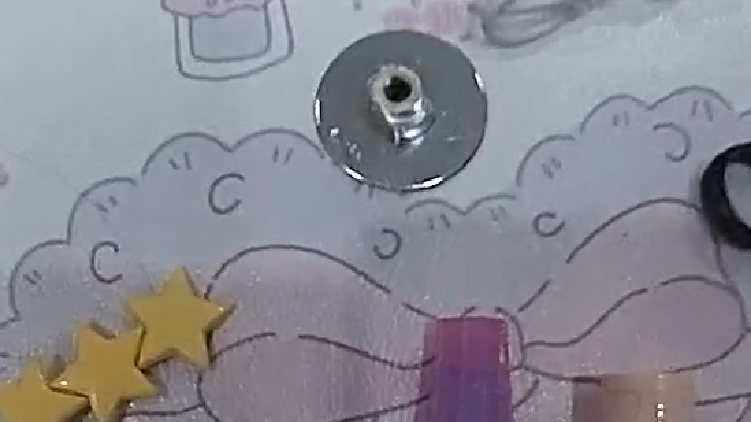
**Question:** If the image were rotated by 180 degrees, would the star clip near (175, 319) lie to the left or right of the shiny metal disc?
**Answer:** right

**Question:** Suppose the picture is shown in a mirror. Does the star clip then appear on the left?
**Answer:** no

